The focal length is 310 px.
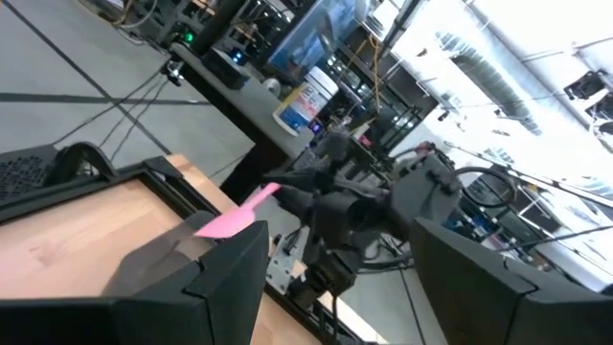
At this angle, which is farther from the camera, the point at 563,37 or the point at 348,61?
the point at 348,61

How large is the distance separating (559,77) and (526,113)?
1.805 ft

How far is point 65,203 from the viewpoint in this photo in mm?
399

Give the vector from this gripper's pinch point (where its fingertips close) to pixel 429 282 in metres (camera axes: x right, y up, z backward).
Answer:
(0.026, -0.013, 0.018)

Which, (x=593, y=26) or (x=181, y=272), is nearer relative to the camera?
(x=181, y=272)

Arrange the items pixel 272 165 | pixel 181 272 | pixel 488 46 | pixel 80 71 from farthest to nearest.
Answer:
1. pixel 488 46
2. pixel 80 71
3. pixel 272 165
4. pixel 181 272

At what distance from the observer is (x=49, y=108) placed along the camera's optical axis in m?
1.81

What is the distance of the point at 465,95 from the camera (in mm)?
4378

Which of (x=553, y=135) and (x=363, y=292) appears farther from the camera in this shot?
(x=553, y=135)

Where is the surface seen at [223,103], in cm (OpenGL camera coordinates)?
(-24.0, 20.4, -86.9)

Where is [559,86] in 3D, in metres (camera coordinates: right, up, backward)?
(2.862, 1.016, -3.502)

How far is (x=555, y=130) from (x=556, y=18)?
139.8 cm

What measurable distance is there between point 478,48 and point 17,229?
445.5 centimetres

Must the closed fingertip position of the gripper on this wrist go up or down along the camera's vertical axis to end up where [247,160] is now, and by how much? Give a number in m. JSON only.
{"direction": "up", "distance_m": 0.063}

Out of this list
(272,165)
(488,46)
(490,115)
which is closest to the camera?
(272,165)

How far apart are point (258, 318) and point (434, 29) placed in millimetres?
4424

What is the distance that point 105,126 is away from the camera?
6.813ft

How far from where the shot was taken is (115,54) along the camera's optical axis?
9.896 ft

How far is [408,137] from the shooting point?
14.581 ft

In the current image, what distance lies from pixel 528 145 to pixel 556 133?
40.7 centimetres

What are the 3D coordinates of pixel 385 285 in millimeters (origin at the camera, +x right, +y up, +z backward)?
(882, -1261, -3570)

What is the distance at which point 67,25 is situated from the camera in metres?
2.73

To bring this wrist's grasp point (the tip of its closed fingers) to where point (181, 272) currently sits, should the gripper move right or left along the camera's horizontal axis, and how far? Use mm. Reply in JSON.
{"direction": "left", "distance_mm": 39}

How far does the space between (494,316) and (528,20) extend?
4173 millimetres

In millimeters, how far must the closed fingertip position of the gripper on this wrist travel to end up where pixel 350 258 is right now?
454

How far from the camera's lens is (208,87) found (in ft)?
2.83

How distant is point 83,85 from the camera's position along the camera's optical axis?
89.40 inches
